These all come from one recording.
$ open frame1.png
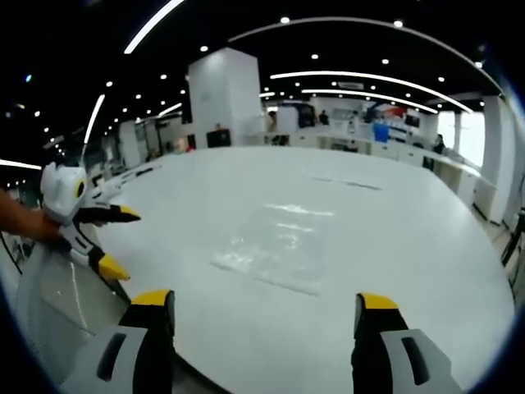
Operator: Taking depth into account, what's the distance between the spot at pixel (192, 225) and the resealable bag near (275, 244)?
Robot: 19 cm.
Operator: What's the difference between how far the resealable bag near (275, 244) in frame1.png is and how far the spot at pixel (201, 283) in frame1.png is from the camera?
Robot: 7 cm.
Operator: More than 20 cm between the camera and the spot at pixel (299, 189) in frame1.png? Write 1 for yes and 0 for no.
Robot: 1
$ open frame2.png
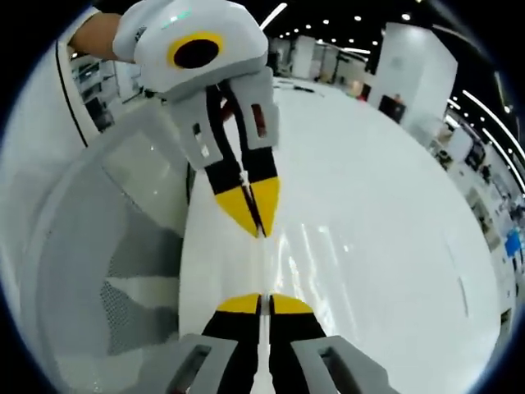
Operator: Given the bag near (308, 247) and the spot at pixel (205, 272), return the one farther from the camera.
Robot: The bag near (308, 247).
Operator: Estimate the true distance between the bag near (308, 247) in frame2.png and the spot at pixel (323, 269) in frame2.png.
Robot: 4 cm.
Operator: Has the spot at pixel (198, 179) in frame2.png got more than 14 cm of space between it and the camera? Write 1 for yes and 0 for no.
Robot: 1
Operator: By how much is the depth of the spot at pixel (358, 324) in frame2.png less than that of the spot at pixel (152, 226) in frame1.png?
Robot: 20 cm.
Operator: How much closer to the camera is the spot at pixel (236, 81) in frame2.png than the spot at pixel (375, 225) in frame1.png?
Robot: 21 cm.
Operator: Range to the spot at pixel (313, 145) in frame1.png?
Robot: 220 cm.
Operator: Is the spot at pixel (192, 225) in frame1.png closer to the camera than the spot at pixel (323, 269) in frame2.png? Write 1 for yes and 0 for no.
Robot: 0
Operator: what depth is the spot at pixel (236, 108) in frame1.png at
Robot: 228 cm.
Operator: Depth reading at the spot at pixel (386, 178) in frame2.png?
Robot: 36 cm.
